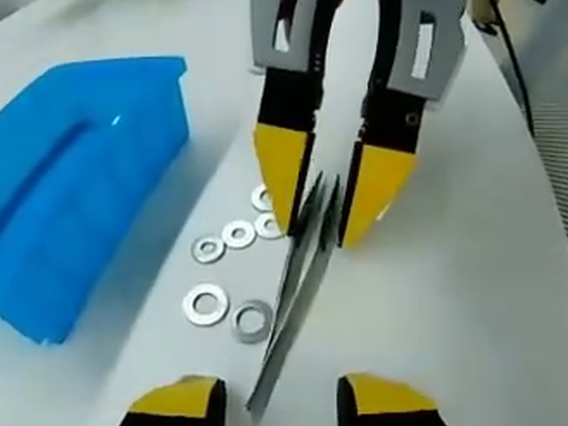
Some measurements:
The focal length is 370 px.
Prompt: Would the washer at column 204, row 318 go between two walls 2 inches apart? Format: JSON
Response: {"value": true}

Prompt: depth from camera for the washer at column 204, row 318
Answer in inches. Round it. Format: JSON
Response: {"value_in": 6}

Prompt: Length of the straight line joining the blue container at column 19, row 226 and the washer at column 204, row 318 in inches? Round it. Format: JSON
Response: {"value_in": 5}

